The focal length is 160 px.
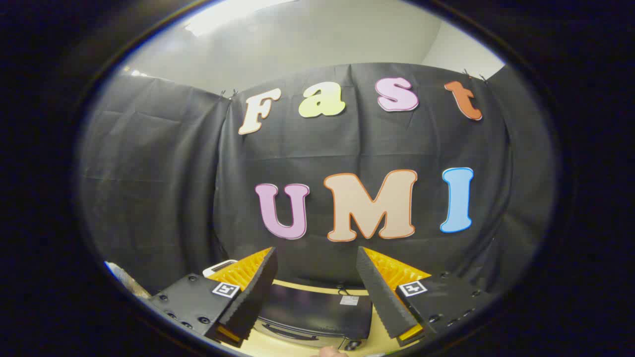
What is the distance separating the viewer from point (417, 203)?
22.30 inches

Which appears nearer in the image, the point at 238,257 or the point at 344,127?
the point at 344,127

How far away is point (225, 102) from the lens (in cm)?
90.7

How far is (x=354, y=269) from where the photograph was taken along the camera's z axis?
63.4 centimetres

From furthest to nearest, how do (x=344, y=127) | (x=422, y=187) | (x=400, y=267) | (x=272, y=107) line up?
1. (x=272, y=107)
2. (x=344, y=127)
3. (x=422, y=187)
4. (x=400, y=267)

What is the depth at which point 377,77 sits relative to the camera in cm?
64.9

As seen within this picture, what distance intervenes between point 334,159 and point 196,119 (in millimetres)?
931

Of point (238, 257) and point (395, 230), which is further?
point (238, 257)

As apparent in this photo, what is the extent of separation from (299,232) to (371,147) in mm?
541

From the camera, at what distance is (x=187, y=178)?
0.682 metres

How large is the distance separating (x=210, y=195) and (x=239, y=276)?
3.111ft

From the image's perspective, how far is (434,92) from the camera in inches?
21.38

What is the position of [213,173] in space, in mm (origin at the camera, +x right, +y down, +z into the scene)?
(-664, -82, 842)

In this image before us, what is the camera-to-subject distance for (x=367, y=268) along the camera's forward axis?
11.2 cm

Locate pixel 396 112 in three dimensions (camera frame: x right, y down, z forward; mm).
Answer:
(340, -376, 615)

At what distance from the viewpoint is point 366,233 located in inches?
24.35

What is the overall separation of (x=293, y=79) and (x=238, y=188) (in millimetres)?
834
